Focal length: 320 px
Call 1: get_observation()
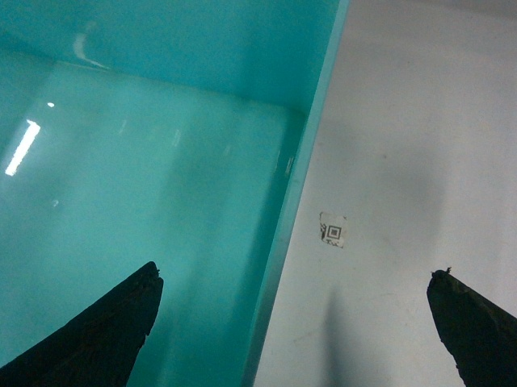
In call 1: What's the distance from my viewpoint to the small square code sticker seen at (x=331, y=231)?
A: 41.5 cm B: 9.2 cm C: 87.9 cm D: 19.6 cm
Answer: D
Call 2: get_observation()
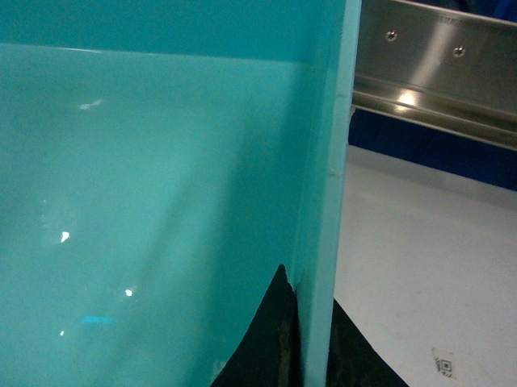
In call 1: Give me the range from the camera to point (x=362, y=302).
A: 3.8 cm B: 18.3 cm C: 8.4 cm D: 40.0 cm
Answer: B
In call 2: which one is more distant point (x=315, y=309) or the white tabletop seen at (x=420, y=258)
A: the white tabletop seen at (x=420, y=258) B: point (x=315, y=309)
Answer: A
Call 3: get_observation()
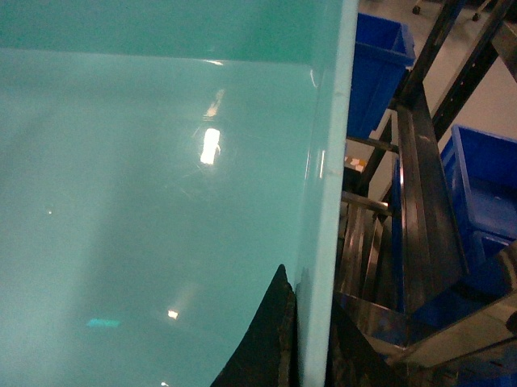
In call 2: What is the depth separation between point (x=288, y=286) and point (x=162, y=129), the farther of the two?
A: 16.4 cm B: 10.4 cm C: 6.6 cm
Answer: B
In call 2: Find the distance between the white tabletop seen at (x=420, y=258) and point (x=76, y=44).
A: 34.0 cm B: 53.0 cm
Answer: A
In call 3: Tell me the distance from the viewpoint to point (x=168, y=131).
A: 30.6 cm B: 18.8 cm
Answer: B
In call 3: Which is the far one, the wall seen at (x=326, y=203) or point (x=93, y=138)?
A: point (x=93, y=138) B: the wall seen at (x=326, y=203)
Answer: A
